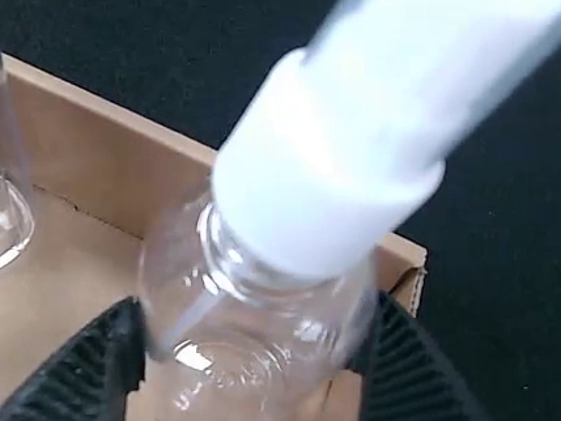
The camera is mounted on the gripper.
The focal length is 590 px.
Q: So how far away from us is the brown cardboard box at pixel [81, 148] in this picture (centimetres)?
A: 16.3 cm
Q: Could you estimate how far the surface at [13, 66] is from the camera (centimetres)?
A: 15.1 cm
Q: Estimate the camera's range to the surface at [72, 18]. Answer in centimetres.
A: 23.3 cm
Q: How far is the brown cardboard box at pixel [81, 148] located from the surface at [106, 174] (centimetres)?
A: 1.0 cm
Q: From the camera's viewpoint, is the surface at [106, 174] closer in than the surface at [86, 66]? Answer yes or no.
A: yes
